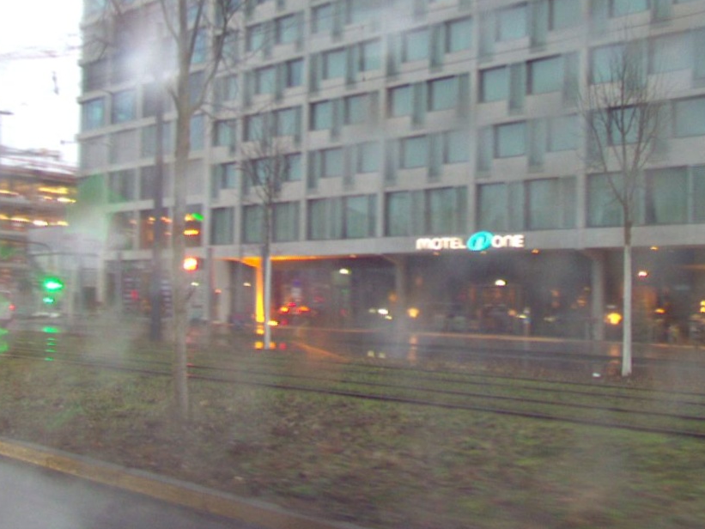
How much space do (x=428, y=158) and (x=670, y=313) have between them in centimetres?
1390

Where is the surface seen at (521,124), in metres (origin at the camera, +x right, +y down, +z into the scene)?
(8.08, -6.56, 42.17)

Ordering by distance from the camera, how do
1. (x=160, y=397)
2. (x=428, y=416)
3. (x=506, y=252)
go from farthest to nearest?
(x=506, y=252), (x=160, y=397), (x=428, y=416)

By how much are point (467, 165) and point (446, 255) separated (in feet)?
16.0

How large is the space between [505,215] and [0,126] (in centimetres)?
2326

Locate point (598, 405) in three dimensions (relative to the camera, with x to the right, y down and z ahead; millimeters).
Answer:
(3064, 1727, 10979)

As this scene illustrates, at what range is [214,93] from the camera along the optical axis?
903 centimetres

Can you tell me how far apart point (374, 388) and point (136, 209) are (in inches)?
2173

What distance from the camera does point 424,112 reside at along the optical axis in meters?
45.6

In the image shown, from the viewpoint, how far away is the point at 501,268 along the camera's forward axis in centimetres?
4466

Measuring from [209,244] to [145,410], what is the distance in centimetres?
4717

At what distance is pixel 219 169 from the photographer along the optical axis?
184 feet

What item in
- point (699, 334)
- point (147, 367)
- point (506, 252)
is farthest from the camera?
point (506, 252)

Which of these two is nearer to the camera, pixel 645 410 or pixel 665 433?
pixel 665 433

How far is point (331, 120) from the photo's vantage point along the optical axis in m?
49.8

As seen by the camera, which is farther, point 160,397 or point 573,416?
point 160,397

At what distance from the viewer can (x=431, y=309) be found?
230 ft

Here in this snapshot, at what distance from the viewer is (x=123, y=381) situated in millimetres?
12901

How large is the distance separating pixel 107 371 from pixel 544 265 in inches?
1246

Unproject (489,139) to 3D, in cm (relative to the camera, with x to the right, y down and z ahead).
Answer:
(668, -598, 4310)

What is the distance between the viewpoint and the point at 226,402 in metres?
10.4

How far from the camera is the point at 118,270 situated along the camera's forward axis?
60.6 meters
